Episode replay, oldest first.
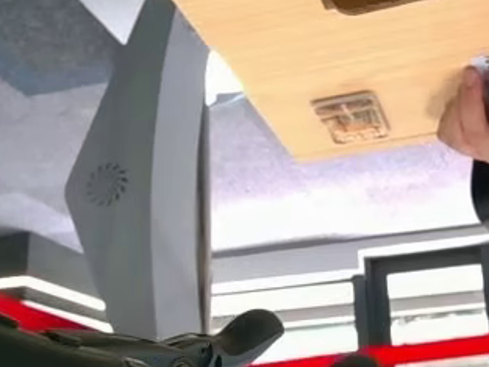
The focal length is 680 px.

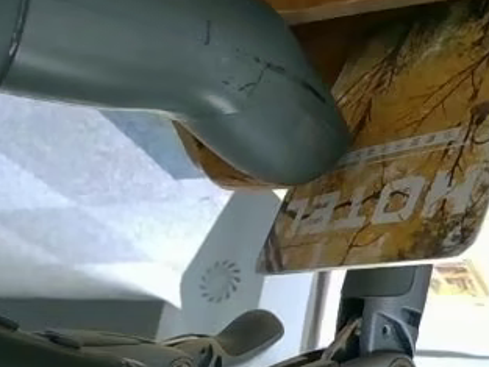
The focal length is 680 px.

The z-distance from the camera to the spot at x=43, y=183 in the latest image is 2.39 meters.
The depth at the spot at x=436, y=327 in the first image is 3.50 meters.
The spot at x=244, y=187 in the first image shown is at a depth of 2.74 meters.
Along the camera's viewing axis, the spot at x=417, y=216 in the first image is 3.09 meters out.
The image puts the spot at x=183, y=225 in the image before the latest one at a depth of 1.44 meters.
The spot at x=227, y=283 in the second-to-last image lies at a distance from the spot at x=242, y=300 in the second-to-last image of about 0.25 meters.
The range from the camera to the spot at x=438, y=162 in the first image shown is 2.53 meters.
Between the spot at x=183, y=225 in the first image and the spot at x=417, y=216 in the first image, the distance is 1.89 meters.
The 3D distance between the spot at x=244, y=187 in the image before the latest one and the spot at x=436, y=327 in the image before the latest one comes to 1.49 meters.
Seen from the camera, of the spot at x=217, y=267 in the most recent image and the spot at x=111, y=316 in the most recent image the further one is the spot at x=111, y=316 in the most recent image.
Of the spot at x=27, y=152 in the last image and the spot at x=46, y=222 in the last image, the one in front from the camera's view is the spot at x=27, y=152 in the last image.
